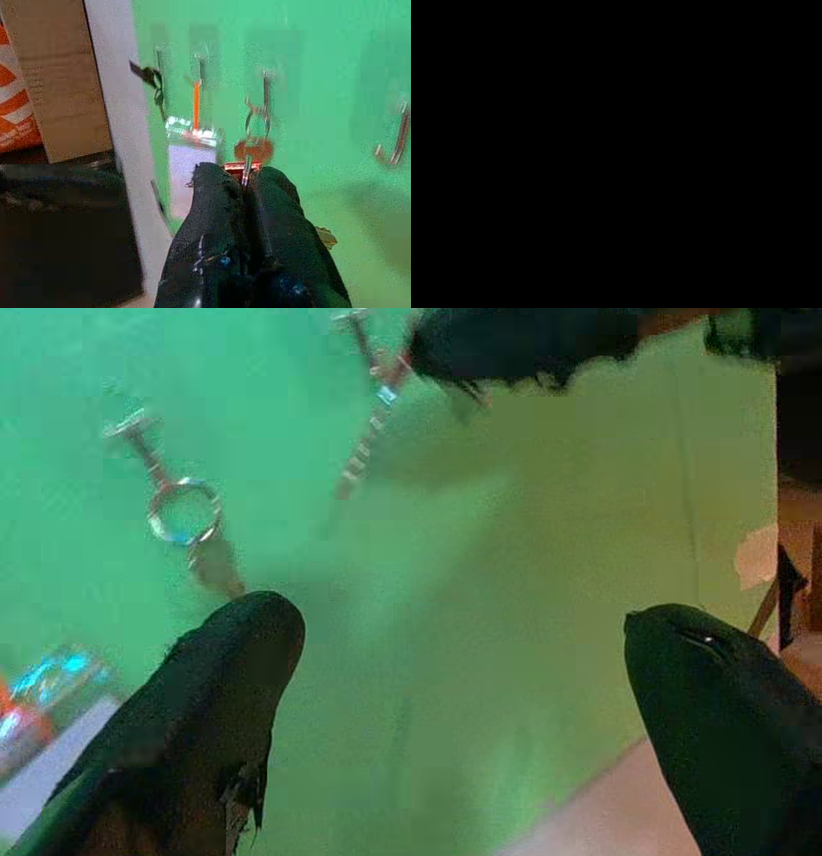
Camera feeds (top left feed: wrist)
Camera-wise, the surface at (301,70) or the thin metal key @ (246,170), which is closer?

the thin metal key @ (246,170)

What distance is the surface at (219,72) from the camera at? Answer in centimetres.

23.2 cm

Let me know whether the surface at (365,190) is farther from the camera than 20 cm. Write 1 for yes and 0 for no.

0

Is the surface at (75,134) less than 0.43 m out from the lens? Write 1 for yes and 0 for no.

0

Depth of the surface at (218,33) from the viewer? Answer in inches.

8.6 in

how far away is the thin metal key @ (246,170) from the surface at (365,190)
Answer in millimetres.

61 mm

